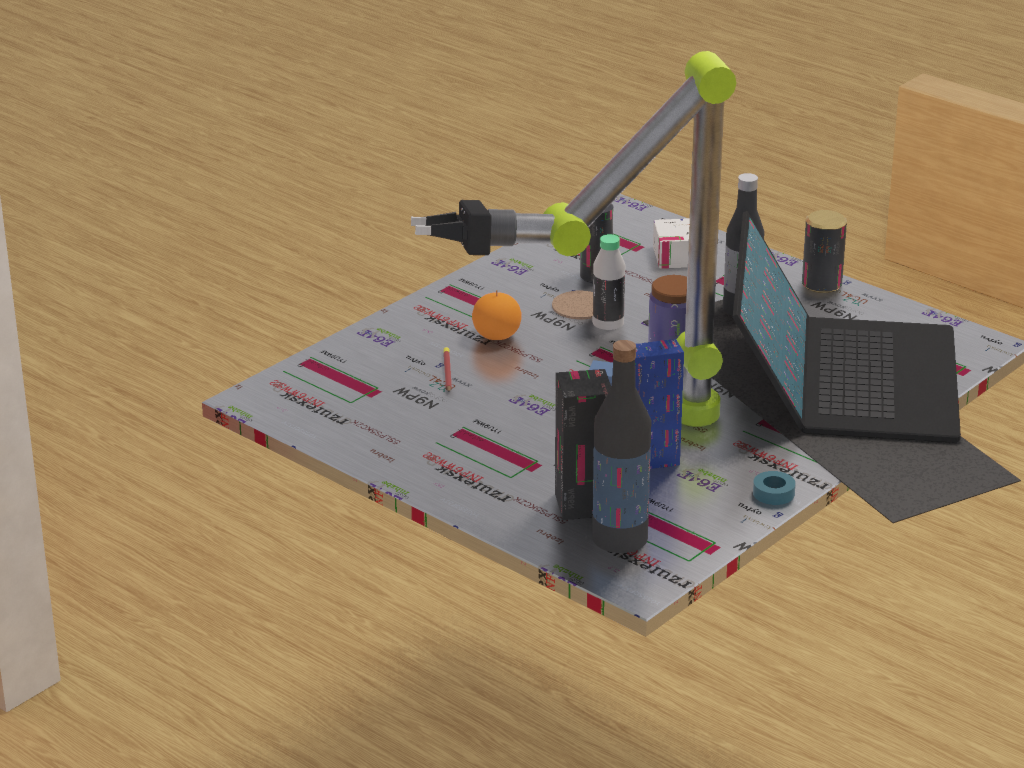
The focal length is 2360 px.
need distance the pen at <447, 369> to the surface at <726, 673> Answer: 3.9 ft
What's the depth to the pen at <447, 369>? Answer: 11.8 ft
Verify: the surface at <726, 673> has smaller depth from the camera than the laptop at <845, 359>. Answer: nope
